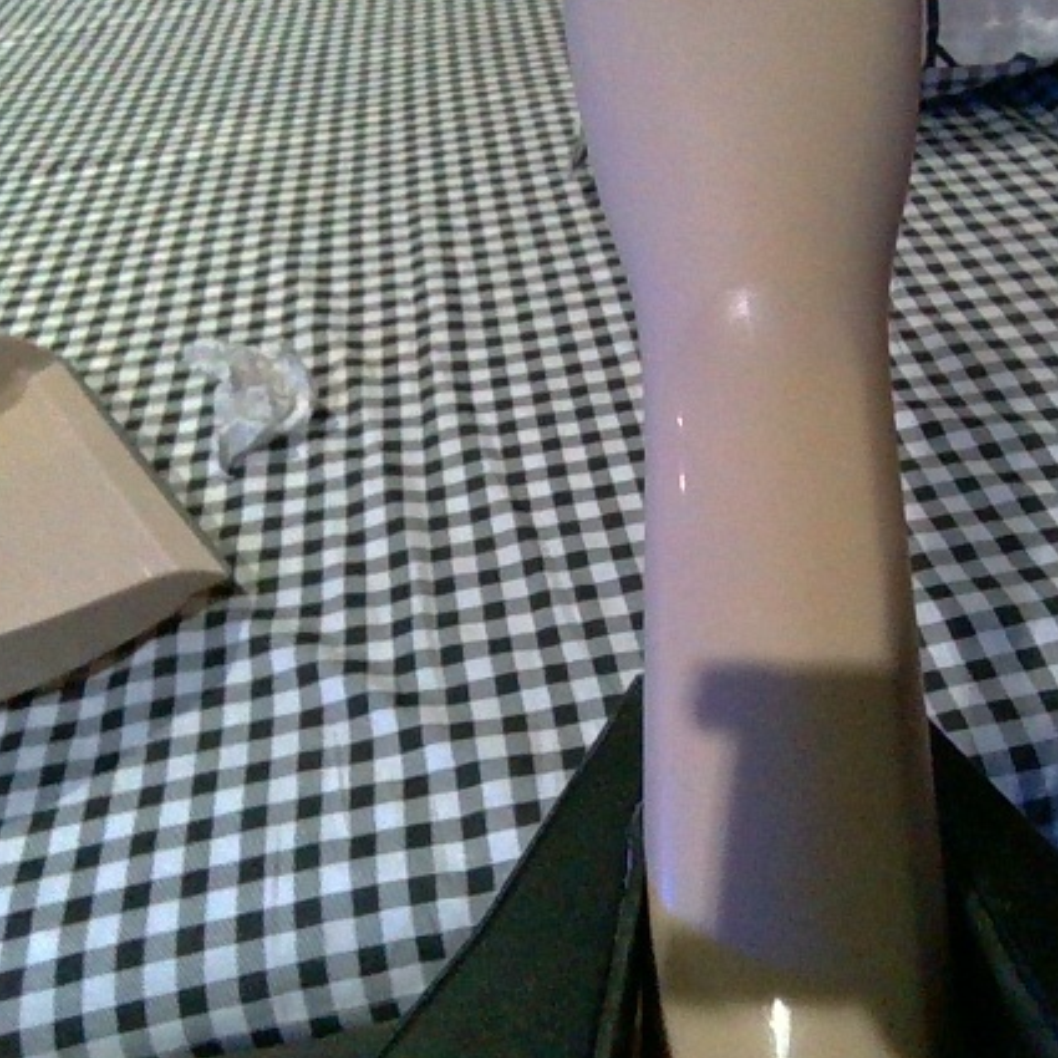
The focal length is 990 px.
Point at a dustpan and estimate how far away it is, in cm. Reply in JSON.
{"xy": [8, 531], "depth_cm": 49.6}
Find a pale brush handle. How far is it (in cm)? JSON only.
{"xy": [753, 382], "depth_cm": 8.4}
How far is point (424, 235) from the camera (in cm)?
69.2
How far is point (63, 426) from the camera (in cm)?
53.9
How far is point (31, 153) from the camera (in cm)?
83.6
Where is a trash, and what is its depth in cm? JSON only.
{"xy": [252, 397], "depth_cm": 53.5}
